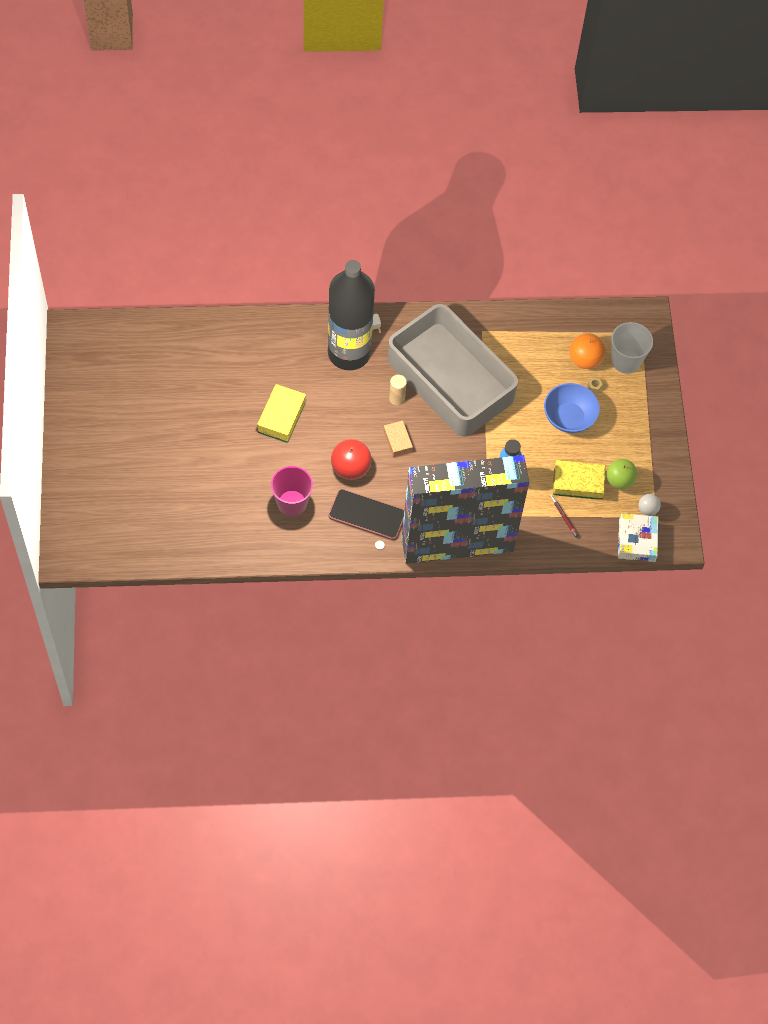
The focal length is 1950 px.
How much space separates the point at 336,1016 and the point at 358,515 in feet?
3.434

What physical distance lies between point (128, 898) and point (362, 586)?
0.873 m

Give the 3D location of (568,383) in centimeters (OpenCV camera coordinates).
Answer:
(37.0, -25.7, 390.5)

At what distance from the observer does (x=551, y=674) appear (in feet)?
14.256

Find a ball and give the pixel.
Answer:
(649,504)

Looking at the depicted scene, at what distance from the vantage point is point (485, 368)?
3.953 meters

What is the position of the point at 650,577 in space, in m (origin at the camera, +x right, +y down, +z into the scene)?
(0.610, 0.150, 4.461)

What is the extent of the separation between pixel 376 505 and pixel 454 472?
324mm

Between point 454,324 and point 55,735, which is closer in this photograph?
point 454,324

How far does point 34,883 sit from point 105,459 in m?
0.938

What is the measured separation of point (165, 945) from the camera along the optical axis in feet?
13.263

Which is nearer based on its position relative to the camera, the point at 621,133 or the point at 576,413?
the point at 576,413

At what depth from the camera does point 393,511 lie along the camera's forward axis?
3797 millimetres

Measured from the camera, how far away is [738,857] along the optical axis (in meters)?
4.174

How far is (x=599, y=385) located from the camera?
3.934 meters

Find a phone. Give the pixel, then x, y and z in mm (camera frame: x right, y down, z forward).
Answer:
(367, 514), at (-32, 5, 3792)

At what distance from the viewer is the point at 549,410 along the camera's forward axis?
3902mm

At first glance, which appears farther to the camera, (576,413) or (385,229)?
(385,229)

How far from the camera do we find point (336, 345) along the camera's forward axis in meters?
3.876
